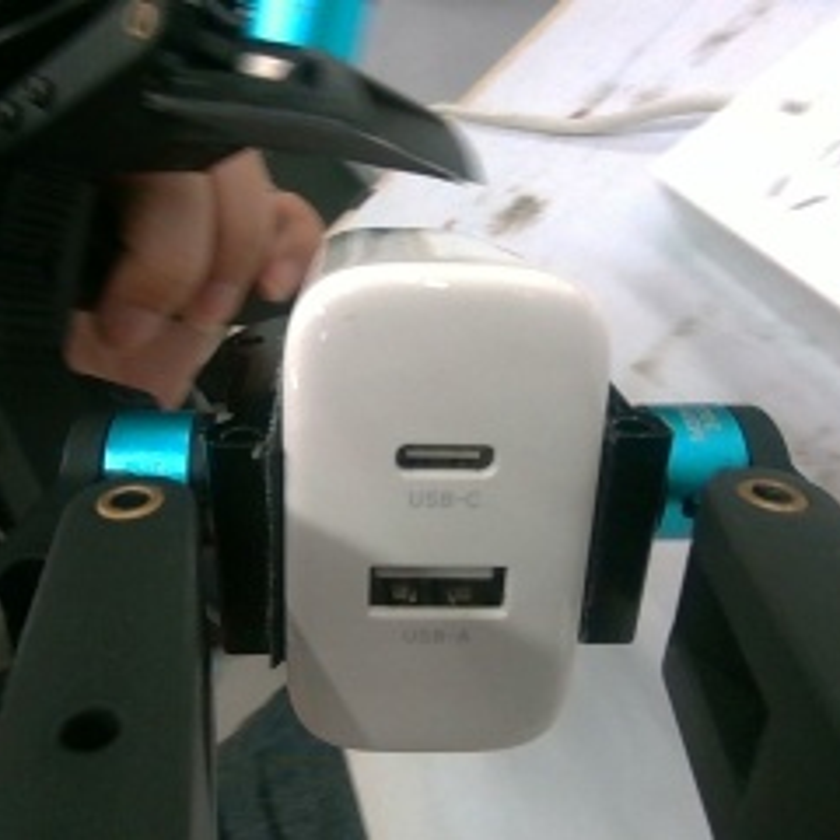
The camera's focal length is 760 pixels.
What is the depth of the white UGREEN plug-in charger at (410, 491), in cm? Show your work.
True size ≈ 3.4 cm
Endpoints: (285, 491), (593, 491)
Apparent size = 593 - 285 = 308 px
Depth = focal length · true size / apparent size = 760 · 3.4 / 308 = 8.4 cm
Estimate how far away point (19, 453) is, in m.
0.13
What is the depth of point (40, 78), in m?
0.13
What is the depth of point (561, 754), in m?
0.18
